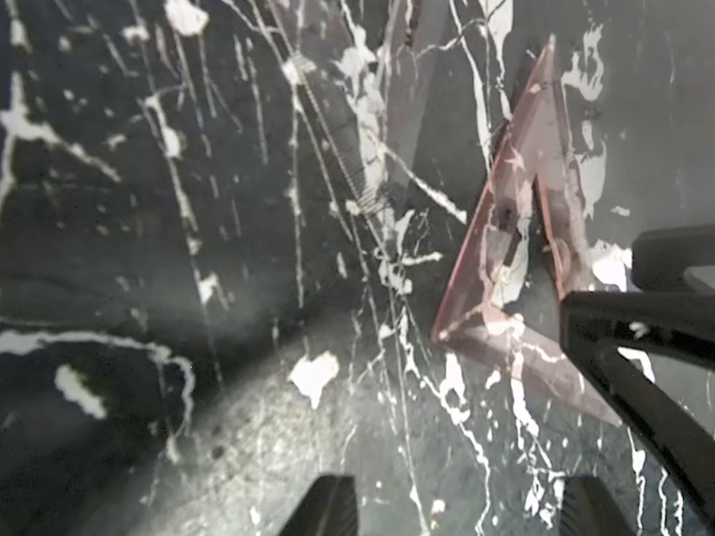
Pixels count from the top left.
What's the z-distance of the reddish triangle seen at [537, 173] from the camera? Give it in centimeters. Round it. It's about 16 cm away.
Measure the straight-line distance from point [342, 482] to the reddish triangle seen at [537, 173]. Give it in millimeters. Estimated: 100 mm.
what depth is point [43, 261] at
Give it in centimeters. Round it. 11 cm.
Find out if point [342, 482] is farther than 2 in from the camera yep
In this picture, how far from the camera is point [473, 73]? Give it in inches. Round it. About 6 in.
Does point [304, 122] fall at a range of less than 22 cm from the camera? yep
